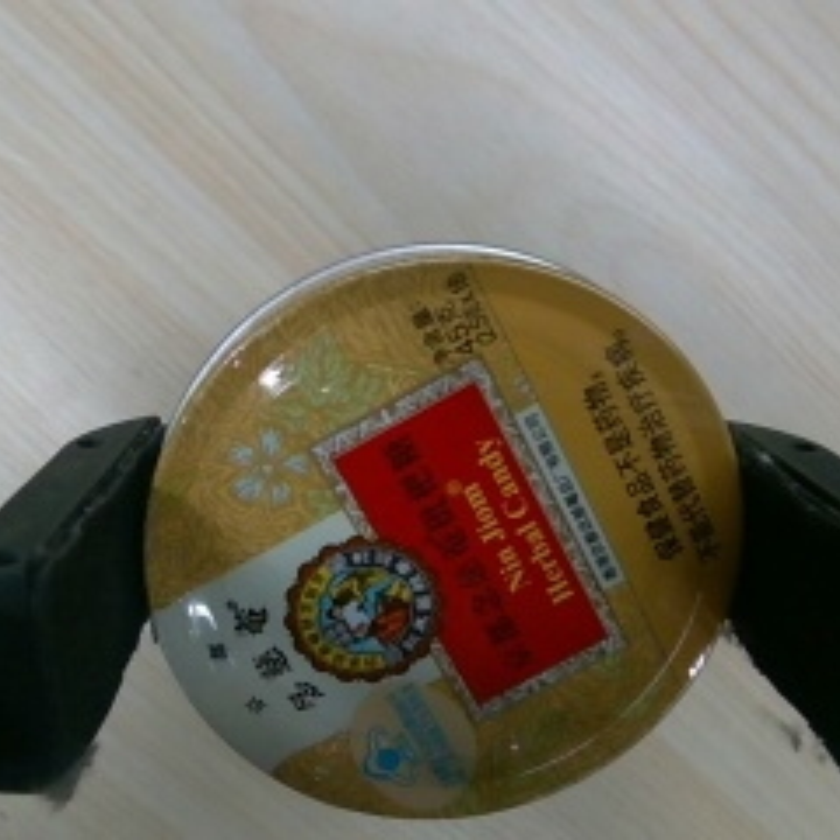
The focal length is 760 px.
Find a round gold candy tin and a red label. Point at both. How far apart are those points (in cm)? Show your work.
Round gold candy tin: pixel (446, 530), depth ≈ 7.5 cm
Red label: pixel (435, 477), depth ≈ 7.4 cm
Offset across the image ≈ 0.5 cm
Depth offset = 7.5 - 7.4 = 0.1 cm
Total distance = √(offset across the image² + depth offset²) = √(0.5² + 0.1²) = 0.5 cm
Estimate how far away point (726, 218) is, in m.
0.159
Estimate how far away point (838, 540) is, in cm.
6.9
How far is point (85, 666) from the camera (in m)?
0.070
